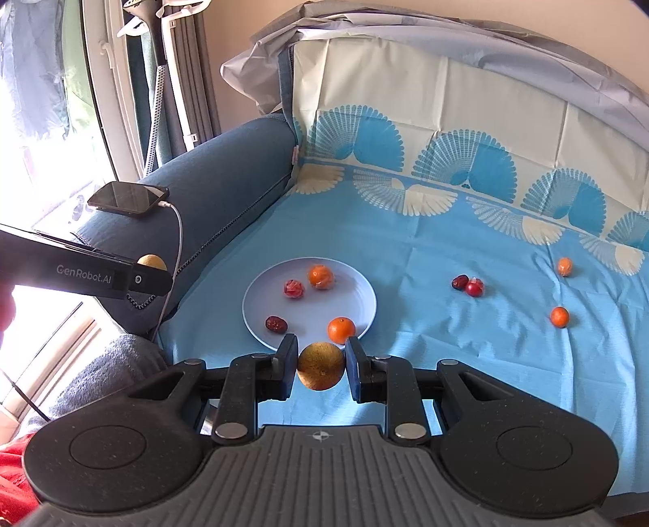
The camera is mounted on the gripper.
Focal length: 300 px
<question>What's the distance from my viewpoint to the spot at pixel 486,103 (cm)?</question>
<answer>roughly 57.1 cm</answer>
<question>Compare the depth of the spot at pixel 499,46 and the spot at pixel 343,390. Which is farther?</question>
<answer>the spot at pixel 499,46</answer>
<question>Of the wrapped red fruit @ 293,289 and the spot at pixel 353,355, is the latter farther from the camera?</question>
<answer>no</answer>
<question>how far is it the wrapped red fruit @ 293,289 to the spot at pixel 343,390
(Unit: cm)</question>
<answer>roughly 17.7 cm</answer>
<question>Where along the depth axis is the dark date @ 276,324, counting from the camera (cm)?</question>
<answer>roughly 42.7 cm</answer>
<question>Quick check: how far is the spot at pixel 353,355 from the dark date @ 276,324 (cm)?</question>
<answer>roughly 32.5 cm</answer>
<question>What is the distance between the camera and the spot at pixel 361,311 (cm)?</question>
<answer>roughly 45.5 cm</answer>
